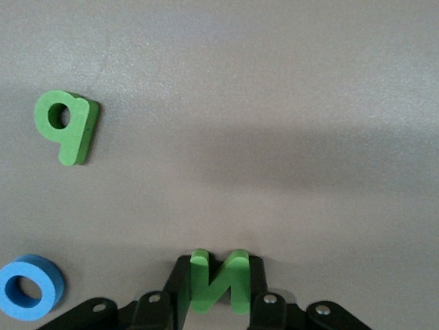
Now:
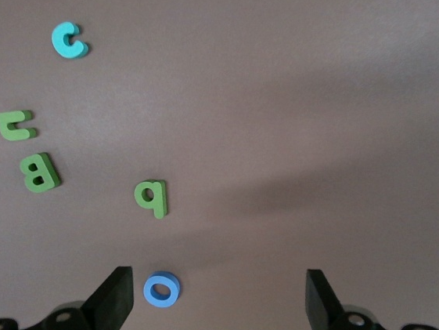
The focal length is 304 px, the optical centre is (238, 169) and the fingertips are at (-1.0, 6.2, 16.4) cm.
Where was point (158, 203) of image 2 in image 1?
[74, 137]
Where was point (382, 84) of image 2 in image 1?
out of view
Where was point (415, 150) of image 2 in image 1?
out of view
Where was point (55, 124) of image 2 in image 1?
out of view
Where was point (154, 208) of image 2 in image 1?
[63, 143]
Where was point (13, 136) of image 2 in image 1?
out of view
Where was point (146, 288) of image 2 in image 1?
[0, 277]
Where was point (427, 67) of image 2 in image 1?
out of view
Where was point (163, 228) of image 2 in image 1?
[67, 185]
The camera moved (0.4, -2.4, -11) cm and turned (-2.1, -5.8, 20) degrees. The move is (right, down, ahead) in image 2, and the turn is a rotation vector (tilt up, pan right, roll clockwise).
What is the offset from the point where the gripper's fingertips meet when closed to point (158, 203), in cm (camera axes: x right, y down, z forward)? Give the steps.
In image 1: (74, 137)
Lens distortion: small
With the camera's turn undone = (74, 137) rotated by (2.1, 5.8, -20) degrees = (108, 178)
Parallax in x = 108 - 158 = -50 px
Pixels from centre = 108 - 238 = -130 px
Depth = (focal length * move right - pixels from centre * move ahead) / parallax = (304 * 0.4 - (-130) * (-11)) / (-50) = (121.6 - 1430) / (-50) = -1308.4 / (-50) = 26.2 cm
Right of the camera = (x - centre x) * depth / focal length = (158 - 238) * 26.2 / 304 = -6.9 cm
Down from the camera = (y - centre y) * depth / focal length = (203 - 169) * 26.2 / 304 = 2.9 cm
From the fingertips = (right, down, depth) - fingertips = (-6.9, 2.9, 26.2) - (-1.0, 6.2, 16.4) = (-5.9, -3.3, 9.8) cm
Between the fingers? no
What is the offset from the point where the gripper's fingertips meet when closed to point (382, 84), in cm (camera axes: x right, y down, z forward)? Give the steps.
In image 1: out of view, so can't triangulate
Depth ~ 23.6 cm
Right of the camera = (x - centre x) * depth / focal length = (382 - 238) * 23.6 / 304 = 11.2 cm
Down from the camera = (y - centre y) * depth / focal length = (84 - 169) * 23.6 / 304 = -6.6 cm
From the fingertips = (right, down, depth) - fingertips = (11.2, -6.6, 23.6) - (-1.0, 6.2, 16.4) = (12.2, -12.8, 7.2) cm
Between the fingers? no
